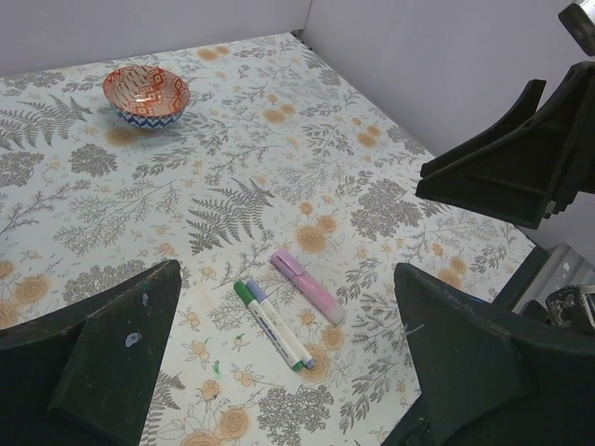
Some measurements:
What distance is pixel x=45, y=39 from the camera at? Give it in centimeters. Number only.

54.5

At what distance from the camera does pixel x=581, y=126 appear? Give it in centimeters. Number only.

20.8

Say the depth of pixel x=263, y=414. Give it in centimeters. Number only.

36.6

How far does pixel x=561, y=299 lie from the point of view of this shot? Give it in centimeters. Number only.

42.5

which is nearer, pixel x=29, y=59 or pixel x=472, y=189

pixel x=472, y=189

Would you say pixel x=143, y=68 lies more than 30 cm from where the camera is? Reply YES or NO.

YES

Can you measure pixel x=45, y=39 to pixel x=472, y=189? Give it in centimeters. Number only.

63.3

